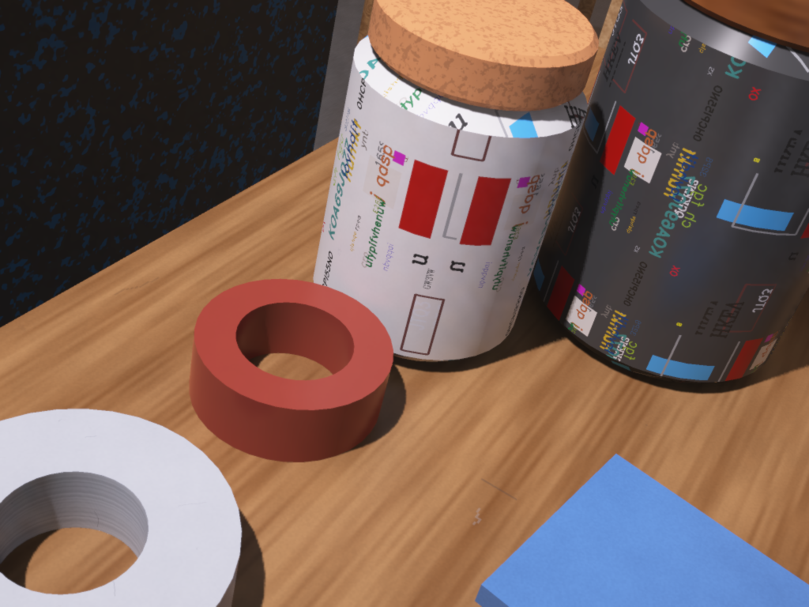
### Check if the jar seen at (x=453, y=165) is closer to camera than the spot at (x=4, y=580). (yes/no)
no

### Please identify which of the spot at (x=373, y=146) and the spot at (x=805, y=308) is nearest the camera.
Between the spot at (x=373, y=146) and the spot at (x=805, y=308), the one more in the foreground is the spot at (x=373, y=146).

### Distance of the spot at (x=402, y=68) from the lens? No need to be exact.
The camera sees the spot at (x=402, y=68) at a depth of 25 centimeters.

